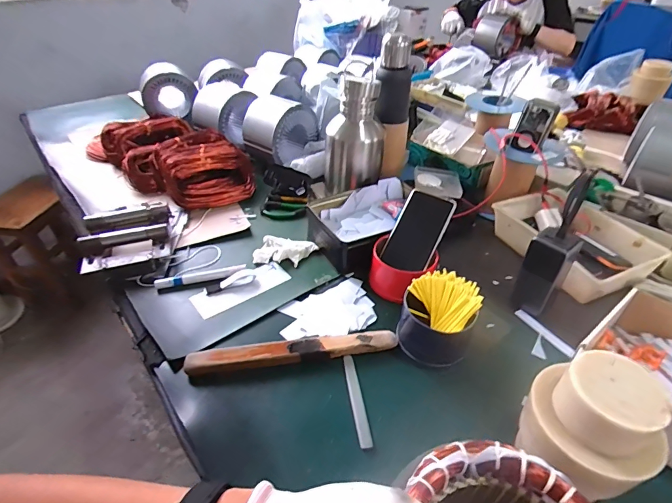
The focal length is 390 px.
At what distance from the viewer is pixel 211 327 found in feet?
1.90

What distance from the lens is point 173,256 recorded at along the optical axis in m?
0.69

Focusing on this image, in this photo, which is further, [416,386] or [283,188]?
[283,188]

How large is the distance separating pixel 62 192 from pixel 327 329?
0.69 meters

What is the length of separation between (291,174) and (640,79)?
128.0 cm

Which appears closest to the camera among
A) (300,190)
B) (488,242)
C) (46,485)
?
(46,485)

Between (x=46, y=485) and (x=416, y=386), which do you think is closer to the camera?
(x=46, y=485)

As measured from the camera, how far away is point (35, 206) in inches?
57.20

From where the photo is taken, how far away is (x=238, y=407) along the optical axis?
0.48m

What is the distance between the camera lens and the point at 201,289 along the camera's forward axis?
64.4 centimetres

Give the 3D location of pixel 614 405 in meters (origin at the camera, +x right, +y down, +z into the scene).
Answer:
(0.235, 0.130, 0.329)

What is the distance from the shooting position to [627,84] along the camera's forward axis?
4.428 feet

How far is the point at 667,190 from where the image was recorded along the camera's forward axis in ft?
2.73

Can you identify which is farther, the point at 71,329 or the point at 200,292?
the point at 71,329

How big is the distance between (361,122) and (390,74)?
4.60 inches

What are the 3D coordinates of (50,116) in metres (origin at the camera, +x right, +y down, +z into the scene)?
(-0.853, -0.404, 1.189)

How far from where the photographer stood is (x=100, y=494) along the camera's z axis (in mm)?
281

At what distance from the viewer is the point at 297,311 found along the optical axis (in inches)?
23.78

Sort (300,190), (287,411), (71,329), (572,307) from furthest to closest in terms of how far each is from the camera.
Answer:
1. (71,329)
2. (300,190)
3. (572,307)
4. (287,411)

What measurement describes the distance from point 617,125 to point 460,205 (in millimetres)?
756

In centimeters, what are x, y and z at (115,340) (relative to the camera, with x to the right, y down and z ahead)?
(-81.1, 32.8, 145.7)

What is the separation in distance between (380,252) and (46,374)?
1424 mm

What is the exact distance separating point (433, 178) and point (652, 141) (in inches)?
18.27
